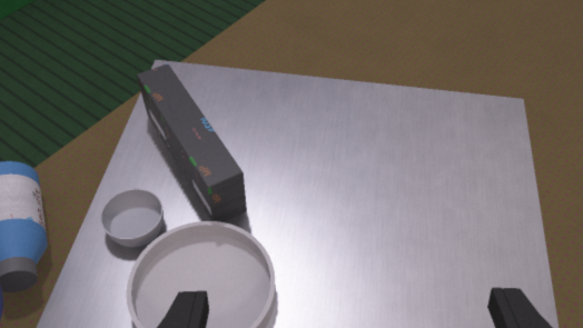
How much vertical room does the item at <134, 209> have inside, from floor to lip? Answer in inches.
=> 0.7
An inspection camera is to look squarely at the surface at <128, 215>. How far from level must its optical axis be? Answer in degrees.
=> 90
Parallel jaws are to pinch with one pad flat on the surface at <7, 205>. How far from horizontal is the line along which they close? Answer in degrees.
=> 77
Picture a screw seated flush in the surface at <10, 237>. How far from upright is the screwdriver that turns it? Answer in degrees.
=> 33
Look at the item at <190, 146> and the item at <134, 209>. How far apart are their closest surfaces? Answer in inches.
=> 1.3
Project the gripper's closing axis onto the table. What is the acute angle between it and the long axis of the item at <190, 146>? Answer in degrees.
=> 59
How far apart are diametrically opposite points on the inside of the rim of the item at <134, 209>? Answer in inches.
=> 2.0
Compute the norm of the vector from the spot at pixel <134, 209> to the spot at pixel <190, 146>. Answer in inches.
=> 3.3
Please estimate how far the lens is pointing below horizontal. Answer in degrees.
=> 51
